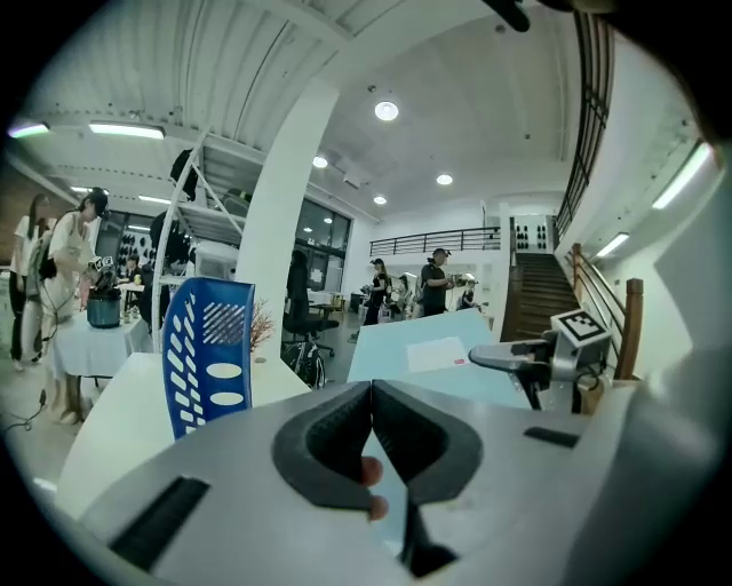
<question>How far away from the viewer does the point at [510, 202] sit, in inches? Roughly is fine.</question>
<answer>About 185 in.</answer>
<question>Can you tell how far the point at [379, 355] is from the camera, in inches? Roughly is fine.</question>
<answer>About 11 in.</answer>
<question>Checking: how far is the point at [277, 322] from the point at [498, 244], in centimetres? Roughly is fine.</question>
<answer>I'd say 637 cm.</answer>
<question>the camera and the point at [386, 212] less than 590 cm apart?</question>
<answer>No.</answer>
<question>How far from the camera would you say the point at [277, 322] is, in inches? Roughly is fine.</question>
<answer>Close to 34 in.</answer>
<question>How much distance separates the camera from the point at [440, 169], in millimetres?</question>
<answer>4784 mm from the camera.</answer>
